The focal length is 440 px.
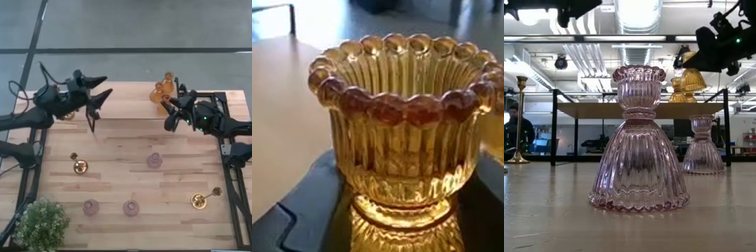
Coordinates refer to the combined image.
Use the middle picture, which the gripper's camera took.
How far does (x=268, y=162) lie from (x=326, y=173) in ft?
0.616

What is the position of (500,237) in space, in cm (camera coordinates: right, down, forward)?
(2.1, 1.9, 7.7)

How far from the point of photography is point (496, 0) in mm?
3620

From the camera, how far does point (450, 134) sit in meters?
0.075

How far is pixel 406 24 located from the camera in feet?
10.815

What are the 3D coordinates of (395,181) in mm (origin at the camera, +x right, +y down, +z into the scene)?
(3, 10, 81)

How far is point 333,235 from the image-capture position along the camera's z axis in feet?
0.226

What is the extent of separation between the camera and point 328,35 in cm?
307.9

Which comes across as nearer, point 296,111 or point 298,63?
point 296,111

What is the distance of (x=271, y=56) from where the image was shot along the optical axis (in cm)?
40.1

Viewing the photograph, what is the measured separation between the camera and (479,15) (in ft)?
11.576

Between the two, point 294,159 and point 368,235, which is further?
point 294,159

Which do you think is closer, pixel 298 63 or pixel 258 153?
pixel 258 153

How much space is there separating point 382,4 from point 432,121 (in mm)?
3570

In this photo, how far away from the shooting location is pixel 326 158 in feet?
0.320

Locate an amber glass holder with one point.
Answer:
(405,127)

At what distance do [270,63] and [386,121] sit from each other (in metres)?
0.333

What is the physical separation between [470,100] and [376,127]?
0.017 meters
